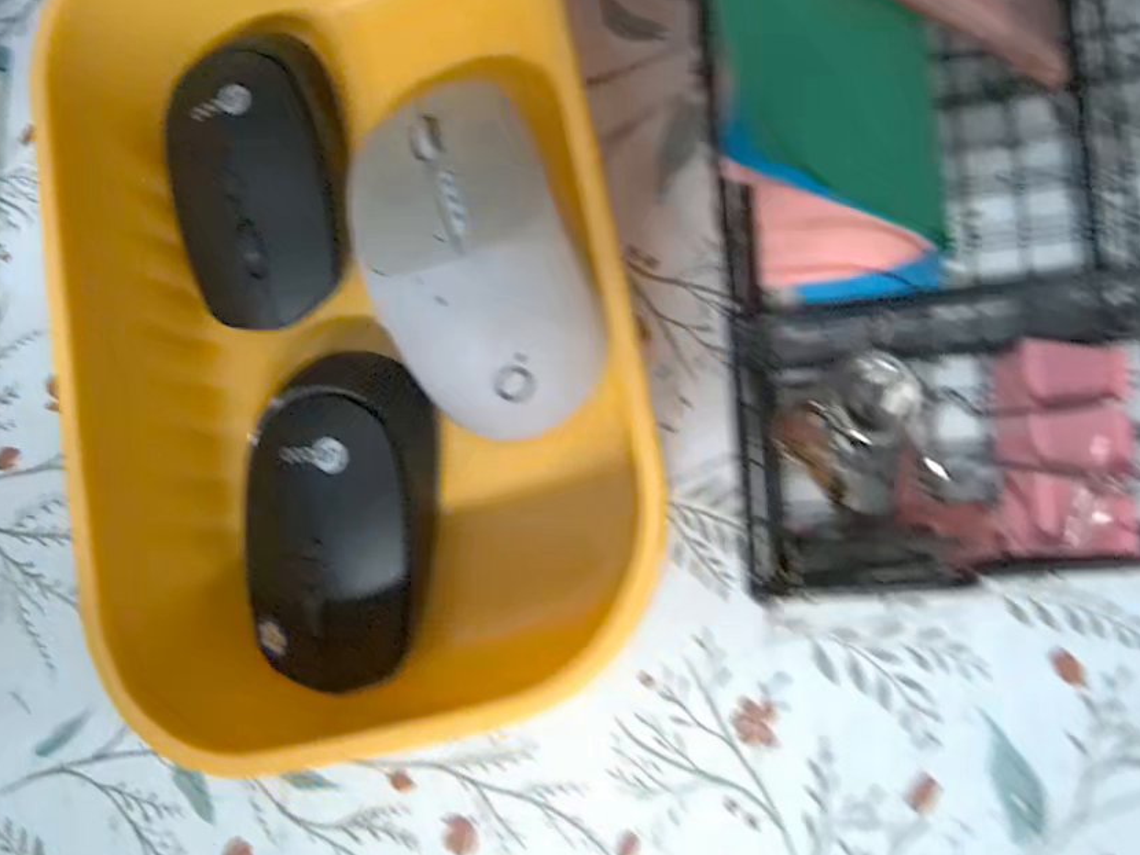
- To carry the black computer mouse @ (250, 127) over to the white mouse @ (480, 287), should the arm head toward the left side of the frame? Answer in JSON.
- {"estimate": "no"}
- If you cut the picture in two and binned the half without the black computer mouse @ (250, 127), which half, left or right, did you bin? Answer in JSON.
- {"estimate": "right"}
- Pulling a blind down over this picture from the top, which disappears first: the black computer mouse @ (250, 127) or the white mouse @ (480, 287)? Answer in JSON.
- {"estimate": "the black computer mouse"}
